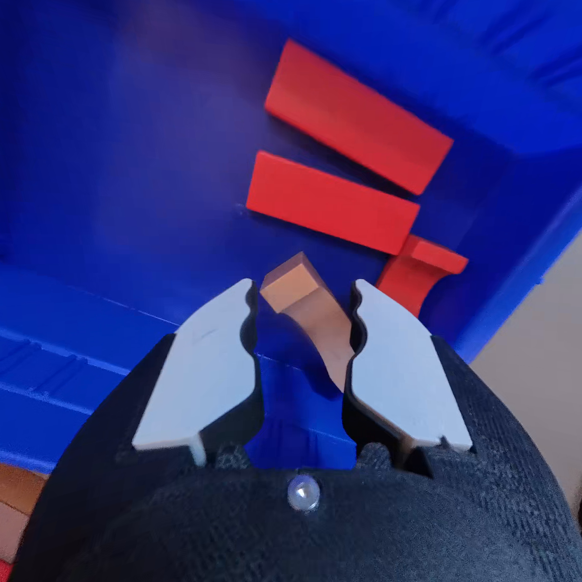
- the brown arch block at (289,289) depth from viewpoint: 155 mm.
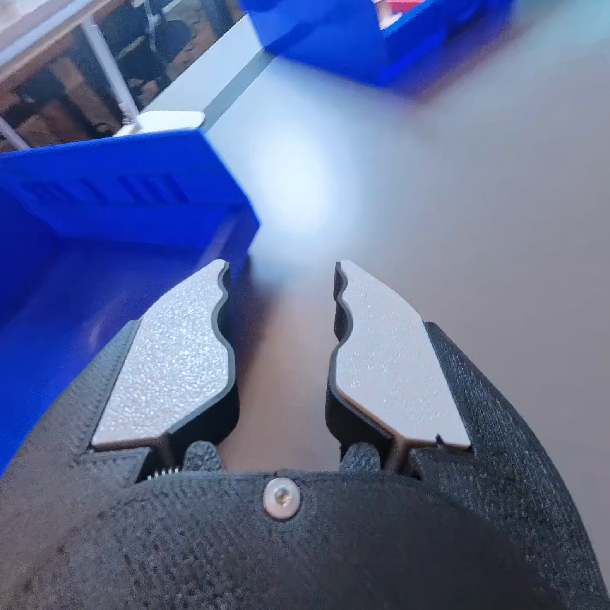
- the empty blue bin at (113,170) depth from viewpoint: 218 mm.
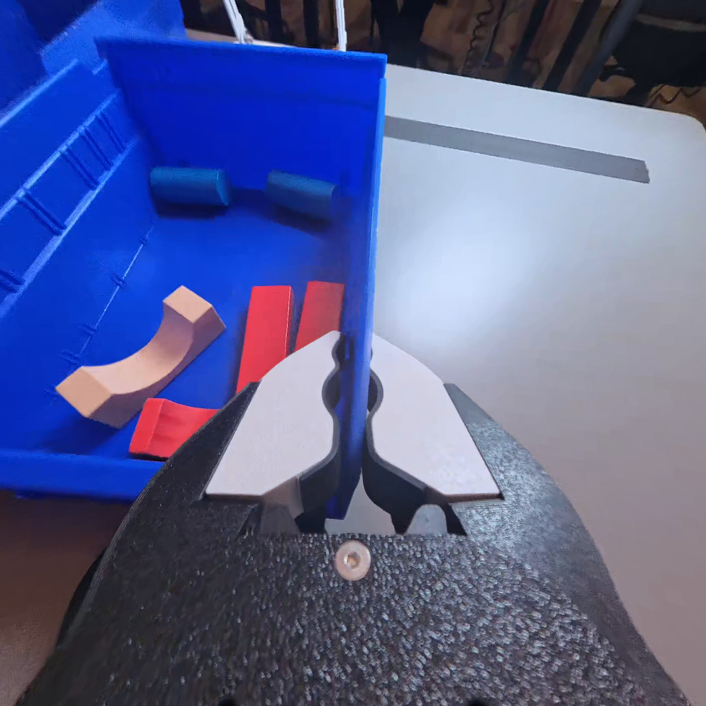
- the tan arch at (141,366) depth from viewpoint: 185 mm.
